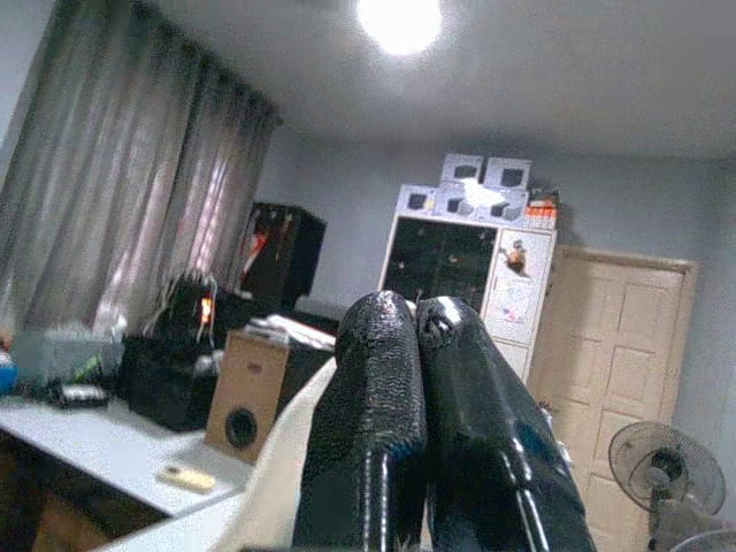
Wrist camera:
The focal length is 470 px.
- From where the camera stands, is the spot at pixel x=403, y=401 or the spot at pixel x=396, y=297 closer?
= spot at pixel x=403, y=401
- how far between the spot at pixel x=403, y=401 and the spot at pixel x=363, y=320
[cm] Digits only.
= 2.0
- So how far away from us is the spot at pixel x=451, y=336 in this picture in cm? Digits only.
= 7.8
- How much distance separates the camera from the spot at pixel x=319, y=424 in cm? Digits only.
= 6.6
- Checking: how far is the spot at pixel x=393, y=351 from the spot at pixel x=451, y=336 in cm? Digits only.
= 1.2
